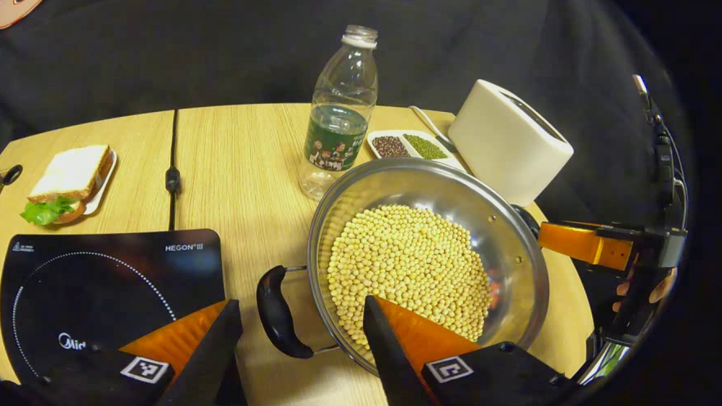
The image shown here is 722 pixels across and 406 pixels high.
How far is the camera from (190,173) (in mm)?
286

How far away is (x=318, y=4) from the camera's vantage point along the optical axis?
0.34 m

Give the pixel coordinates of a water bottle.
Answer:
[340, 113]

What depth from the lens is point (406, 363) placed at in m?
0.09

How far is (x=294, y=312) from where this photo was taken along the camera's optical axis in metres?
0.22

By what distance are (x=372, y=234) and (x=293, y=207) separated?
3.93 inches

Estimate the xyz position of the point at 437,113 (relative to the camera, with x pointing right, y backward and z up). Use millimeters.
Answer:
(216, -646, 264)

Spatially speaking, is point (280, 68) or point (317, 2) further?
point (280, 68)

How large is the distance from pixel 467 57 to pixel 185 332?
0.79m

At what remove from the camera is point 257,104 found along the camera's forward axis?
0.48 m

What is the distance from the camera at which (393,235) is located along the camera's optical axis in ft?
0.94

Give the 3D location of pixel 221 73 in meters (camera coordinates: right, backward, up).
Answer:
(-0.252, -0.388, 0.283)

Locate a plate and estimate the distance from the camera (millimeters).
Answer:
(96,197), 195 millimeters

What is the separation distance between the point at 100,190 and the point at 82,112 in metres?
0.33

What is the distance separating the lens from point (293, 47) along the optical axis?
405 mm

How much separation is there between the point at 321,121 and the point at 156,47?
1.265 feet

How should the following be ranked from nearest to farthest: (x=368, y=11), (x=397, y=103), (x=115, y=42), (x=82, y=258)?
(x=82, y=258)
(x=115, y=42)
(x=368, y=11)
(x=397, y=103)

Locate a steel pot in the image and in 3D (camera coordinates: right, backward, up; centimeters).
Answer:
(509, 254), at (18.8, -28.1, -7.2)

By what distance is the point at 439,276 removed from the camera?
27.1cm

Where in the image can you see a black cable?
(172, 172)

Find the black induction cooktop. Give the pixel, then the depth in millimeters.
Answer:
(101, 287), 123 millimeters

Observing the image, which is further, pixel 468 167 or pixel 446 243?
pixel 468 167
